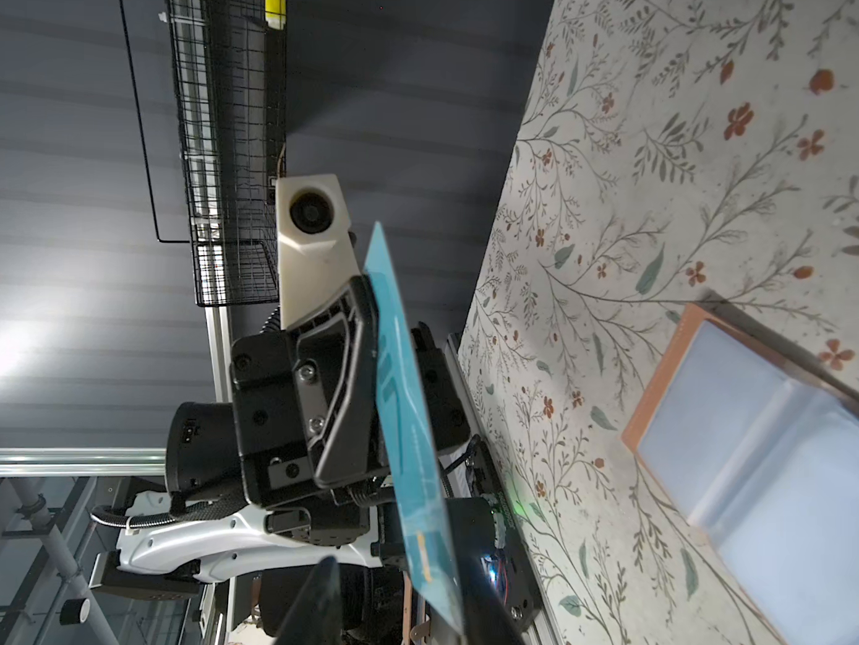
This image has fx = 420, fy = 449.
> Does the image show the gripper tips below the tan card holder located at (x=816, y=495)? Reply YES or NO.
YES
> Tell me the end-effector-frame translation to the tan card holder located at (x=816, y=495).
right: 7.0 inches, down: 1.8 inches, forward: 2.9 inches
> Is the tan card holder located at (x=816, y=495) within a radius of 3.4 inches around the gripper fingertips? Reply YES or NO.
NO
